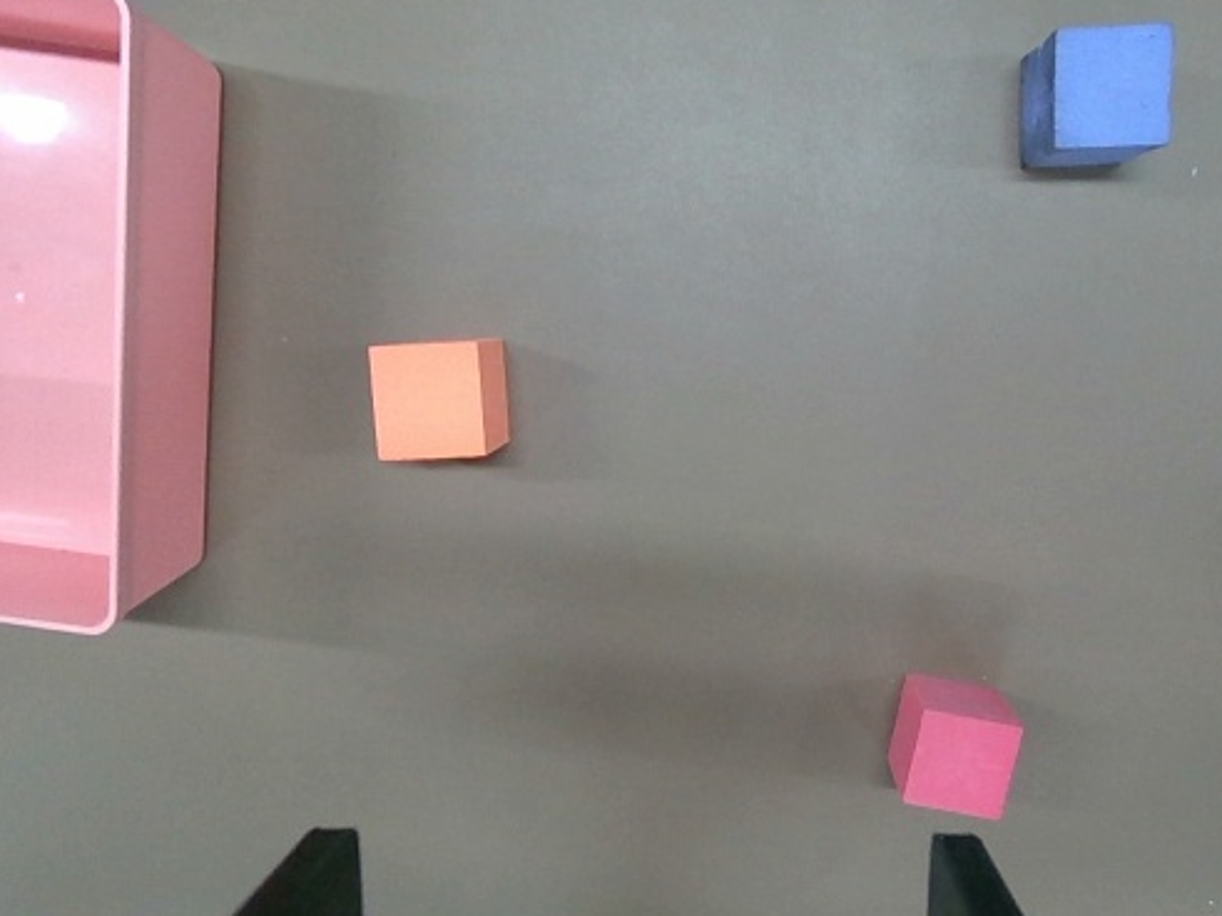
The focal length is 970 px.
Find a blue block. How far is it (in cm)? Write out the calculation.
Location: (1096, 83)
Edges: (1024, 95), (1170, 95)
Size in pixels = 1170 - 1024 = 146 px
Physical size: about 7.3 cm
Distance = focal length * physical size / size in pixels = 970 * 7.3 / 146 = 48.5 cm
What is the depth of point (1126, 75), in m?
0.483
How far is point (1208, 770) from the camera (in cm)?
61.1
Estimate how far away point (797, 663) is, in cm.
60.3
